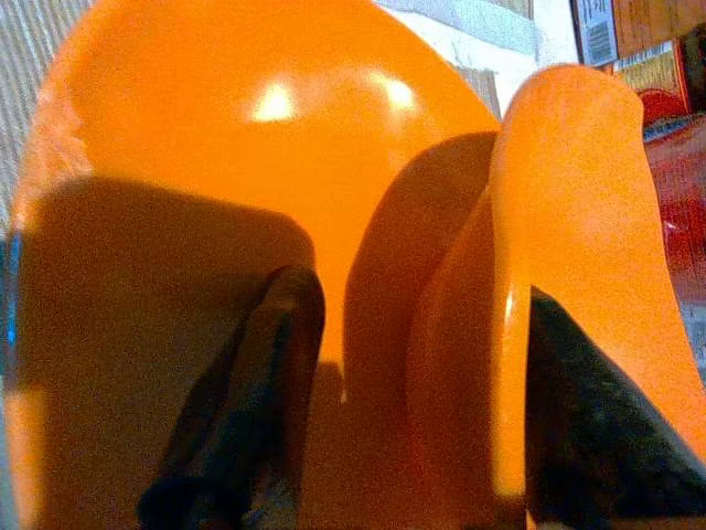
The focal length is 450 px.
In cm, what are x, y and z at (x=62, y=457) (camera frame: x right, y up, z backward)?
(-4.4, -3.0, -6.8)

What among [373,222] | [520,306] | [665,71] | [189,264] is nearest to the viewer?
[520,306]

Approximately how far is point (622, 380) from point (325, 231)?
2.96 inches

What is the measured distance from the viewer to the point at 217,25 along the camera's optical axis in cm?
9.8

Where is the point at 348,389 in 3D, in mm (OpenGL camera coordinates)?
(-1, -31, -108)

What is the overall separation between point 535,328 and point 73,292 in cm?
7.5

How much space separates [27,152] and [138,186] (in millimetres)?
18

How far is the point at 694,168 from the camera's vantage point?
24.8cm

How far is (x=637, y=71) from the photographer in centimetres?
30.6

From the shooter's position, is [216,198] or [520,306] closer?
[520,306]

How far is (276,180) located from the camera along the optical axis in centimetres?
11.0

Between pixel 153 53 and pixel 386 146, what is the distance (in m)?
0.072

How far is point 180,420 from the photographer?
0.061m

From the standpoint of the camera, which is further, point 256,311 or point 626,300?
point 626,300

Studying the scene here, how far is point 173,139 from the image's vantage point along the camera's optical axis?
9.2cm

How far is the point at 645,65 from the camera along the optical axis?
30.2cm

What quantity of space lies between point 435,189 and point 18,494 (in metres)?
0.124

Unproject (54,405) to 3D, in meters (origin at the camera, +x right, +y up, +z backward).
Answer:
(-0.046, -0.023, -0.069)

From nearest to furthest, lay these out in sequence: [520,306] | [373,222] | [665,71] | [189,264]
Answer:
[520,306], [189,264], [373,222], [665,71]

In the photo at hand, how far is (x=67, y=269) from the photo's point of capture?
7.3 cm

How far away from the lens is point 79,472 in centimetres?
6.9

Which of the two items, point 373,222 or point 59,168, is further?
point 373,222

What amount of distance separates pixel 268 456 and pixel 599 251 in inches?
4.94
